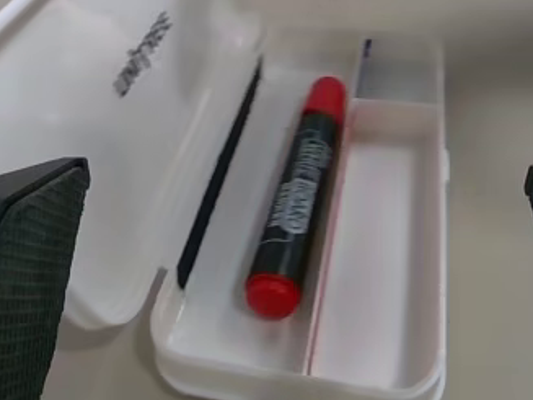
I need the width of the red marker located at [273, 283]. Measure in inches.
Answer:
0.7in
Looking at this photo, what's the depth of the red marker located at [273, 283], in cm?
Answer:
20.2cm
